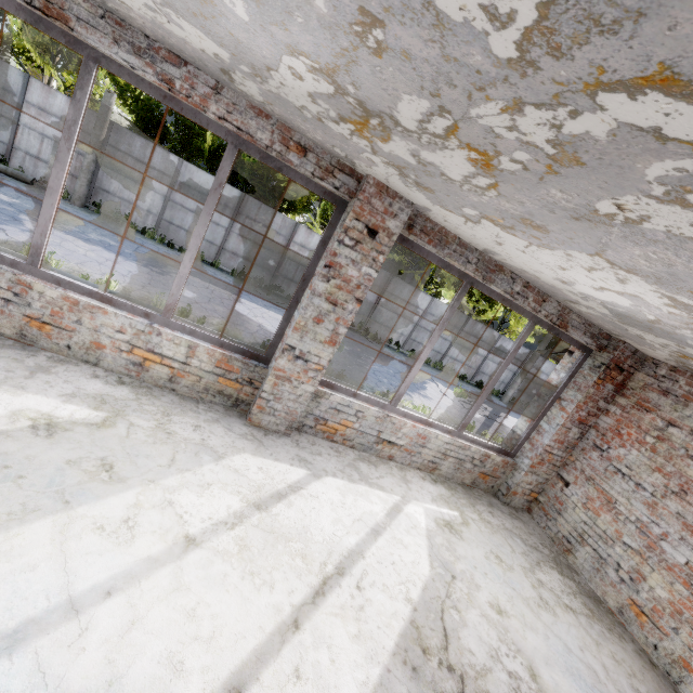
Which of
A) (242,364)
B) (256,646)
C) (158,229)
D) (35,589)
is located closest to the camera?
(35,589)

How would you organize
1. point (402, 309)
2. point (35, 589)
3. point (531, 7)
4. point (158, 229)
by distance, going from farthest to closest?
point (402, 309) → point (158, 229) → point (35, 589) → point (531, 7)

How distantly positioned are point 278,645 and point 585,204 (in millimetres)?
3224

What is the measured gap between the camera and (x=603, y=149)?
1337 millimetres

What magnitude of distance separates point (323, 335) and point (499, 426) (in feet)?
48.3

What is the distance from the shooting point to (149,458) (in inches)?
123

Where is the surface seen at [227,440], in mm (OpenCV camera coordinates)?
(-1323, 1045, 3865)

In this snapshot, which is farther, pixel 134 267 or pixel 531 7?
pixel 134 267

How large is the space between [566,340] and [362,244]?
3.67 meters

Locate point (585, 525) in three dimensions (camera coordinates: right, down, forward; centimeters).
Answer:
(357, 268, 519)

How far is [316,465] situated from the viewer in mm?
4262

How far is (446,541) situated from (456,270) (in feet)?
11.0

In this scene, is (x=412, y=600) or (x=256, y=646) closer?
(x=256, y=646)

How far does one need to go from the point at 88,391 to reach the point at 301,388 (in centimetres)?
220

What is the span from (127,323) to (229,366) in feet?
3.83

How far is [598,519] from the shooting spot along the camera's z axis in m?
5.07

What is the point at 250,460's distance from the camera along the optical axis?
374cm

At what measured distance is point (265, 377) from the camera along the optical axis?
14.1 feet

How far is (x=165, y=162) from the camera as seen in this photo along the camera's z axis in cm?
1551

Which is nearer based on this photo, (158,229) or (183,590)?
(183,590)

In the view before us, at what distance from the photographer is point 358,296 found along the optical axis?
13.2 ft

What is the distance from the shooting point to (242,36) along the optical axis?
2.04 meters

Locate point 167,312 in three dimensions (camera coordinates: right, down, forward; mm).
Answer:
(-2039, -388, 3943)
